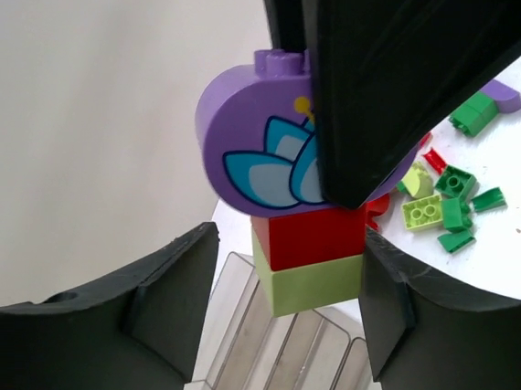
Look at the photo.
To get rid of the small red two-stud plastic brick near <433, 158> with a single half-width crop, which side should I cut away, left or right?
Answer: right
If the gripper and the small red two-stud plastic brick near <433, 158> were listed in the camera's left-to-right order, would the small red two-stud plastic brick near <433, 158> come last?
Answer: yes
